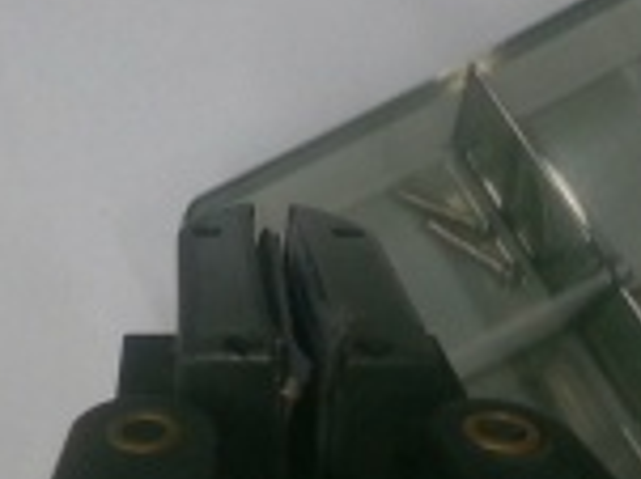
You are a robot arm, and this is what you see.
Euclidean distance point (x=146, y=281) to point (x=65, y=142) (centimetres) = 4
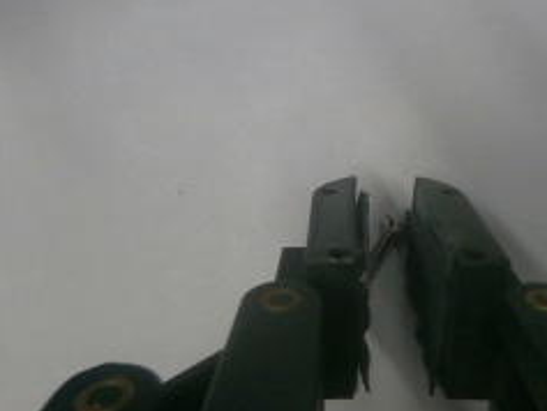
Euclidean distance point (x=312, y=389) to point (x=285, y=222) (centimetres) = 7
